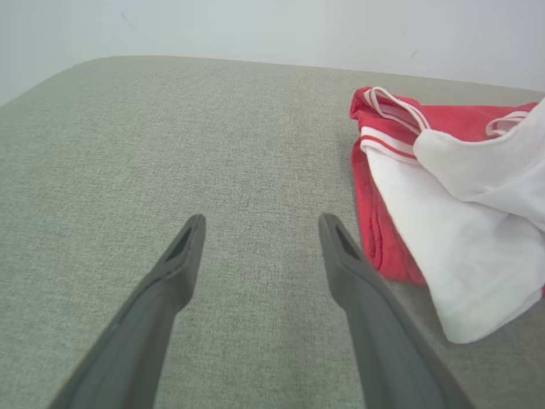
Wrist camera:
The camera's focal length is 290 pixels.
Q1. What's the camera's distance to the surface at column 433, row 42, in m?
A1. 0.58 m

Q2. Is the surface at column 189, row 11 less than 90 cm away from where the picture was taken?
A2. yes

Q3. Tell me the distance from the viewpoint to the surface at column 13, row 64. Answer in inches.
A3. 24 in

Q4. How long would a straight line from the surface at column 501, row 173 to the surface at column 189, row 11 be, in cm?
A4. 61 cm

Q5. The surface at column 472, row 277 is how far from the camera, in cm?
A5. 15 cm

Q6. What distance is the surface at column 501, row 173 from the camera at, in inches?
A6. 6 in

